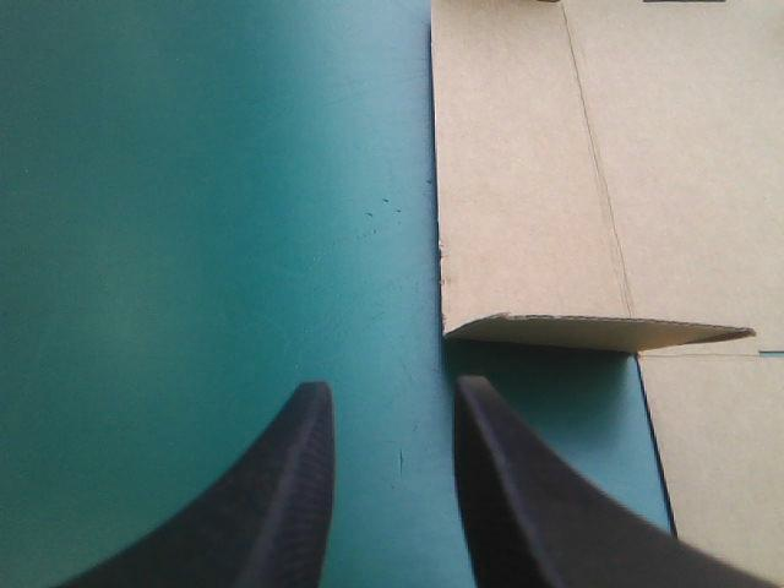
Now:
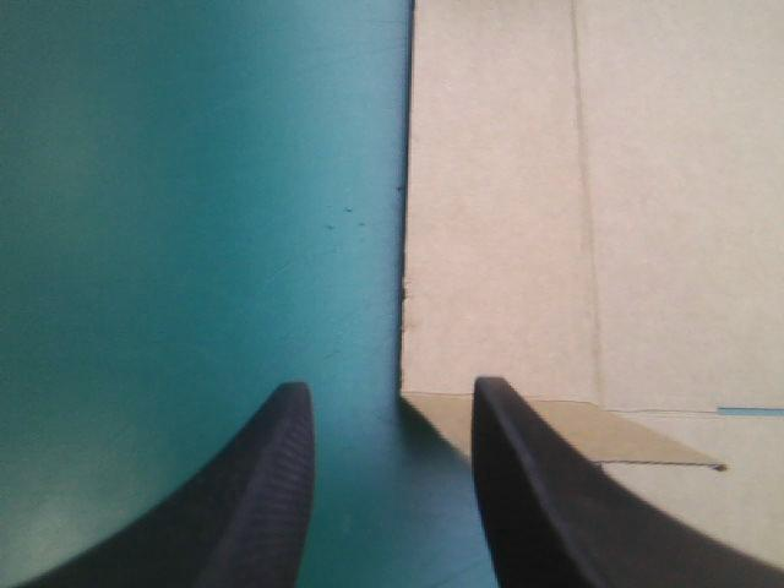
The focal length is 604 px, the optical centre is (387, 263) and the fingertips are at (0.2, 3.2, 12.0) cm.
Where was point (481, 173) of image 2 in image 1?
[502, 160]
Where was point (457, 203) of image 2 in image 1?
[482, 183]
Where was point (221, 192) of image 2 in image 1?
[273, 193]
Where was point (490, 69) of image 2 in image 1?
[501, 83]
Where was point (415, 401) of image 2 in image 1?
[459, 334]
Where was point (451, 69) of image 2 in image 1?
[467, 83]
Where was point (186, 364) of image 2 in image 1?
[248, 327]
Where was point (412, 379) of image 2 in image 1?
[452, 321]
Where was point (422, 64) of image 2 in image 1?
[441, 80]
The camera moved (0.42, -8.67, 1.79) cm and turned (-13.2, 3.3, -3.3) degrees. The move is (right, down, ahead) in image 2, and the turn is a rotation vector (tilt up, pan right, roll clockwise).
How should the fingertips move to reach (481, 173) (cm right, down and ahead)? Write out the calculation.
Match in image 1: (502, 160)
Lens distortion: small
Corrected for the turn = (502, 160) rotated by (13.2, -3.3, 3.3) degrees = (483, 16)
Disparity in y = 16 - 173 = -157 px
Pixels from centre = 16 - 263 = -247 px
Depth = (focal length · move down - pixels from centre · move ahead) / disparity = (604 · (-8.67) - (-247) · 1.79) / (-157) = (-5236.68 - (-442.13)) / (-157) = -4794.55 / (-157) = 30.5 cm
Right of the camera = (x - centre x) · depth / focal length = (481 - 387) · 30.5 / 604 = 4.7 cm
Down from the camera = (y - centre y) · depth / focal length = (173 - 263) · 30.5 / 604 = -4.5 cm
From the fingertips = (right, down, depth) - fingertips = (4.7, -4.5, 30.5) - (0.2, 3.2, 12.0) = (4.5, -7.7, 18.5) cm
Between the fingers? no
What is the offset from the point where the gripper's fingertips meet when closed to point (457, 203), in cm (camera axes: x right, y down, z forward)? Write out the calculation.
Match in image 1: (482, 183)
Lens distortion: small
Corrected for the turn = (482, 183) rotated by (13.2, -3.3, 3.3) degrees = (460, 41)
Disparity in y = 41 - 203 = -162 px
Pixels from centre = 41 - 263 = -222 px
Depth = (focal length · move down - pixels from centre · move ahead) / disparity = (604 · (-8.67) - (-222) · 1.79) / (-162) = (-5236.68 - (-397.38)) / (-162) = -4839.3 / (-162) = 29.9 cm
Right of the camera = (x - centre x) · depth / focal length = (457 - 387) · 29.9 / 604 = 3.5 cm
Down from the camera = (y - centre y) · depth / focal length = (203 - 263) · 29.9 / 604 = -3.0 cm
From the fingertips = (right, down, depth) - fingertips = (3.5, -3.0, 29.9) - (0.2, 3.2, 12.0) = (3.3, -6.2, 17.9) cm
Between the fingers? no
